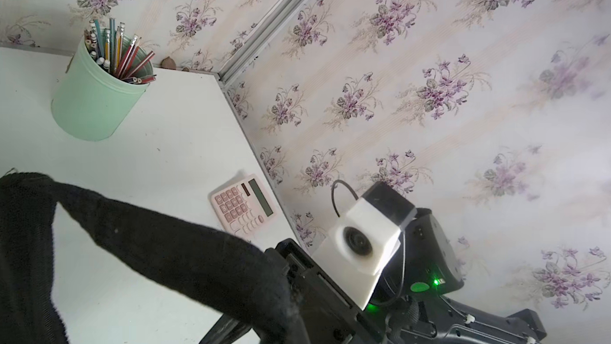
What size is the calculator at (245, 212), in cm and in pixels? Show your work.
Actual size ≈ 11.8 cm
Edge pixels: (231, 184), (255, 230)
Size in the image = sqrt((255 - 231)^2 + (230 - 184)^2) = 52 px
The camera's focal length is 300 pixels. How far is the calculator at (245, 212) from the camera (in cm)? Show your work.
Depth = focal length * actual size / size in the image = 300 * 11.8 / 52 = 68.1 cm
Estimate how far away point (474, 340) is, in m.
0.33
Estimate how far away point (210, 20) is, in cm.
75.8
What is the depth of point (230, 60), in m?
0.94
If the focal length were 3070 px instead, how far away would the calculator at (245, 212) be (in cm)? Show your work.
Depth = focal length * actual size / size in the image = 3070 * 11.8 / 52 = 696.7 cm
